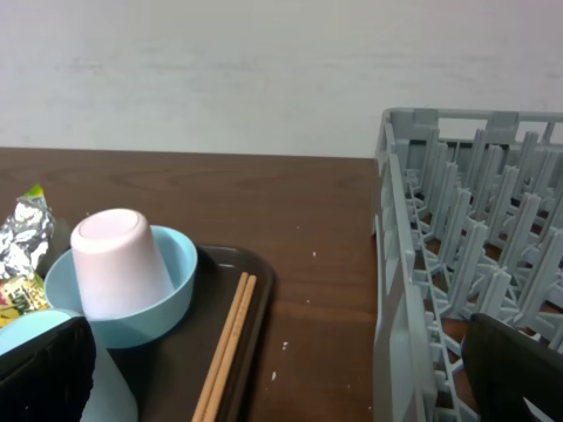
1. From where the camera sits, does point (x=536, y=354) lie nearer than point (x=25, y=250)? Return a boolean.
true
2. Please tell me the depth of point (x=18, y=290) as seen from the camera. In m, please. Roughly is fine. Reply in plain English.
That's 0.32 metres.
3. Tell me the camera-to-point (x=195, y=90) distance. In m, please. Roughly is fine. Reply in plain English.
Somewhere near 0.59 metres.
